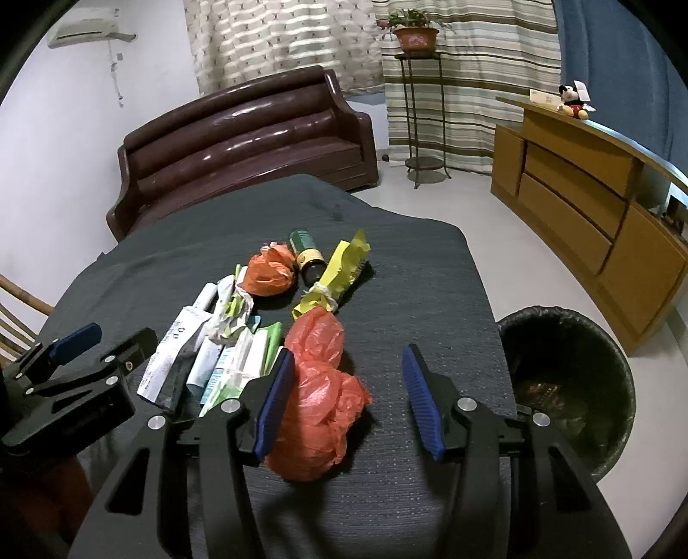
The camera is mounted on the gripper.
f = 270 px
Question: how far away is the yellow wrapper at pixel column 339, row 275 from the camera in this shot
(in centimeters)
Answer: Approximately 20.3 cm.

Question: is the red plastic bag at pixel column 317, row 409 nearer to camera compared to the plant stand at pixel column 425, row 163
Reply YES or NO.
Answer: YES.

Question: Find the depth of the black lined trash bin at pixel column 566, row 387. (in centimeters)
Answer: Approximately 26.5 cm.

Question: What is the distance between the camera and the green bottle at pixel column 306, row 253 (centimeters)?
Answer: Approximately 22.6 cm.

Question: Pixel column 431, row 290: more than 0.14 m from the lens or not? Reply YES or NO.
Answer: YES.

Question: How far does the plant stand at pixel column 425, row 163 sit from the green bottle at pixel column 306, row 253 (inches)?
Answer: Approximately 70.3 in.

